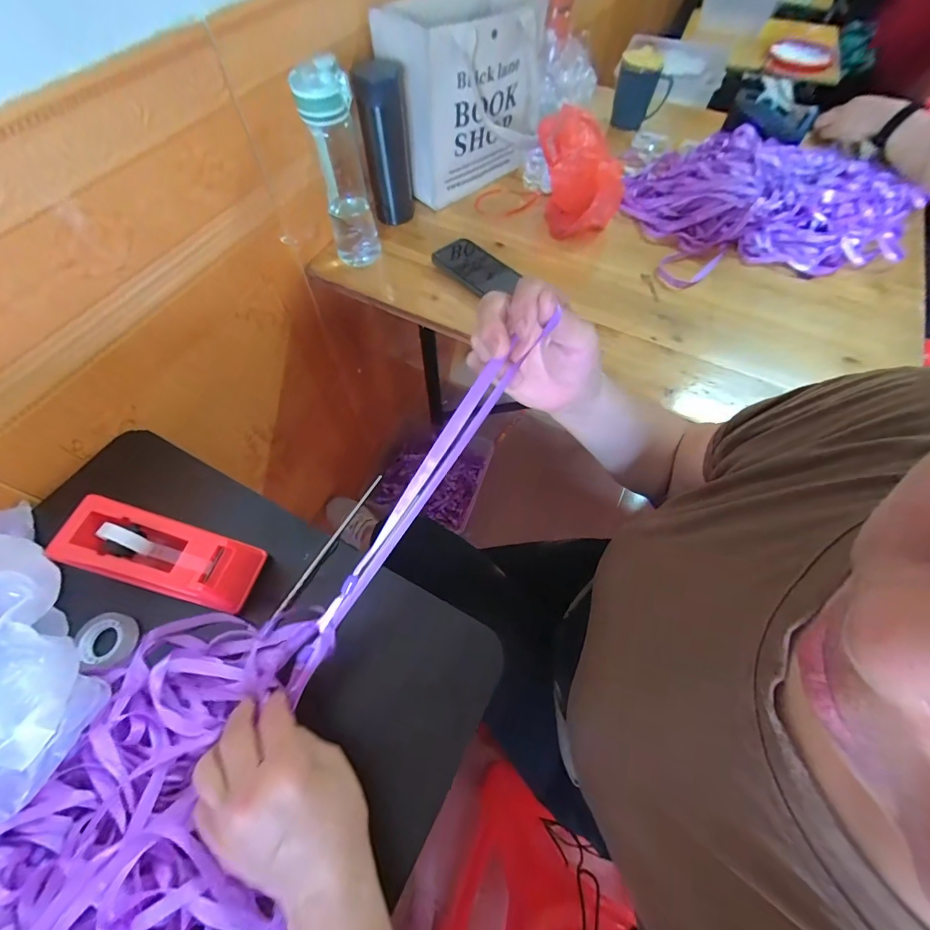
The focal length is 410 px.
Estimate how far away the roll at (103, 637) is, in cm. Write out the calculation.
Edge pixels: (74, 639), (139, 639)
Real size ≈ 5.8 cm
Size in pixels = 139 - 74 = 65 px
Distance from the camera = focal length · real size / size in pixels = 410 · 5.8 / 65 = 36.6 cm
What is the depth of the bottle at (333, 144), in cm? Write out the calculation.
Edge pixels: (311, 58), (371, 263)
Real size ≈ 29.6 cm
Size in pixels = √((371 - 311)² + (263 - 58)²) = 214 px
Distance from the camera = focal length · real size / size in pixels = 410 · 29.6 / 214 = 56.7 cm
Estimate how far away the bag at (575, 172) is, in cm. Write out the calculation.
Edge pixels: (568, 104), (580, 236)
Real size ≈ 20.3 cm
Size in pixels = √((580 - 568)² + (236 - 104)²) = 133 px
Distance from the camera = focal length · real size / size in pixels = 410 · 20.3 / 133 = 62.6 cm
